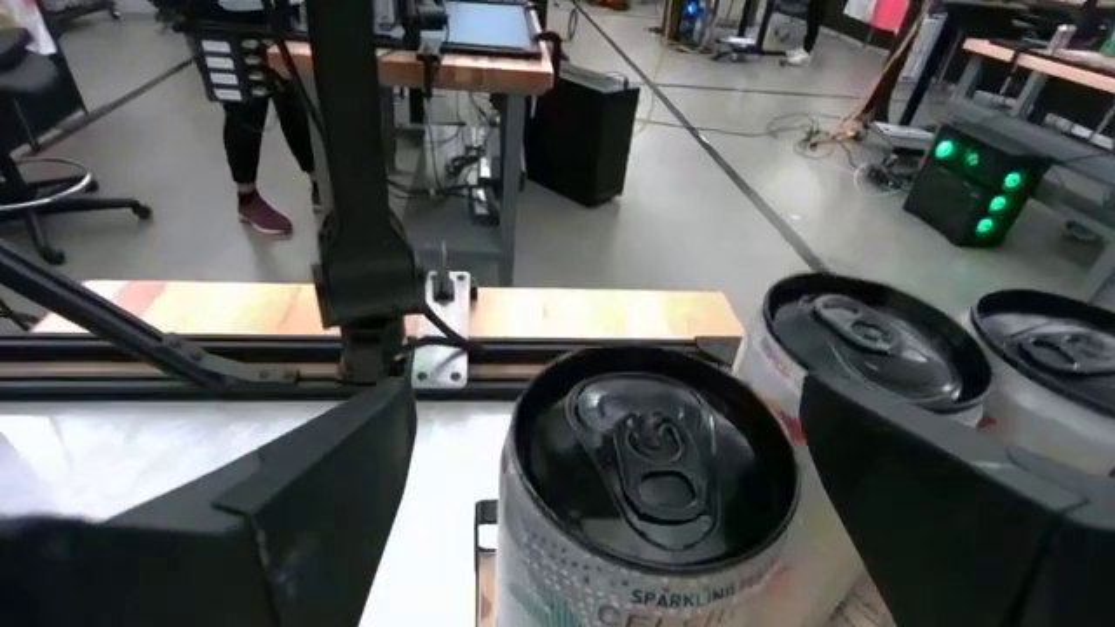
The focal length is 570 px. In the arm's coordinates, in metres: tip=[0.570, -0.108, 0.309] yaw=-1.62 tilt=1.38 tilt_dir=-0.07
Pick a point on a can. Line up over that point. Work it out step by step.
Can: pixel (648, 469)
Where the gripper would land: (602, 448)
Gap right in the image ≈ 0.009 m
Gap up in the image ≈ -0.005 m
Image right, in the arm's axes = (cos(yaw), sin(yaw)) = (cos(-1.62), sin(-1.62)) = (-0.049, -0.999)
Image up, in the arm's axes = (-sin(yaw), cos(yaw)) = (0.999, -0.049)
Move = gap right × image right + gap up × image up = 0.009 × (-0.049, -0.999) + (-0.005) × (0.999, -0.049) = (-0.005, -0.009) m
New position = tip + move = (0.570, -0.108) + (-0.005, -0.009) = (0.565, -0.117) m
Distance to move = √((-0.005)² + (-0.009)²) = 0.010 m
Already lined up (within 0.02 m)? 0.010 < 0.02, so yes
